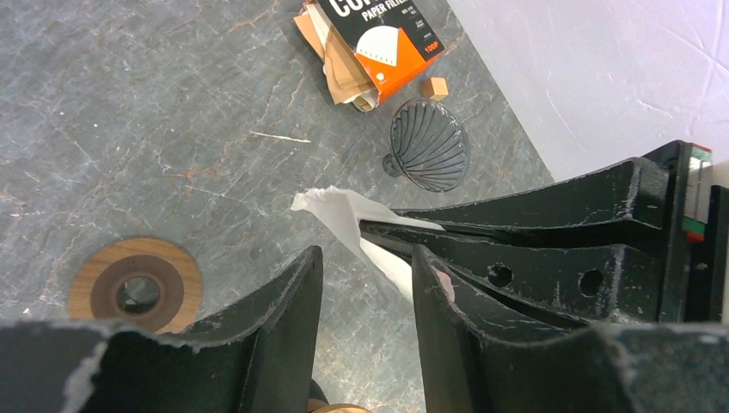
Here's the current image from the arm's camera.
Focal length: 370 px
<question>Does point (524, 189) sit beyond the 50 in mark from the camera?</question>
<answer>no</answer>
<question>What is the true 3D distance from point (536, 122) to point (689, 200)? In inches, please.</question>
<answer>22.8 in</answer>
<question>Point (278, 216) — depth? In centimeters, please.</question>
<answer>The camera is 40.3 cm from point (278, 216).</answer>
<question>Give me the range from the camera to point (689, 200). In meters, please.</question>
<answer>0.102 m or so.</answer>
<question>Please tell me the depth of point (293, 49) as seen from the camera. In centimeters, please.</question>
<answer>About 44.7 cm from the camera.</answer>
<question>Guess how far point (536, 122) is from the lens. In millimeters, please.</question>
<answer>Around 629 mm.</answer>
